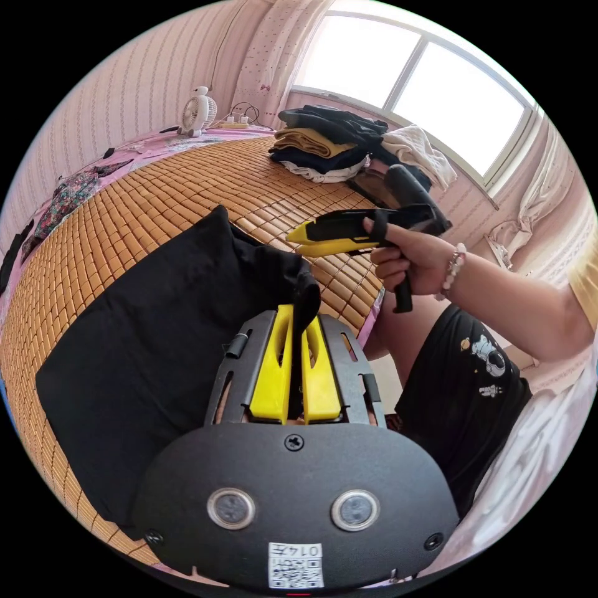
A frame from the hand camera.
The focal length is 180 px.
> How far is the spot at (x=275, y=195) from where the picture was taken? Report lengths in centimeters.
It's about 37.1cm away.
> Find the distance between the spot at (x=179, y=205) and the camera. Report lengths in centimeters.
The spot at (x=179, y=205) sits about 28.9cm away.
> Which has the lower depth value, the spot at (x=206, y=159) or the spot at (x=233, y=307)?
The closer one is the spot at (x=233, y=307).
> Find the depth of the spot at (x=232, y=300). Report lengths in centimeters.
Approximately 21.0cm.
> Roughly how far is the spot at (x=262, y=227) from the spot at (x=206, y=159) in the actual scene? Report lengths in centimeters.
roughly 45.7cm
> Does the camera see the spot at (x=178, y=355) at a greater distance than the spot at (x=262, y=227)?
No
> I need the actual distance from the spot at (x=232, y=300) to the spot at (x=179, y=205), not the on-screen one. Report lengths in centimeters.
My estimate is 28.9cm.
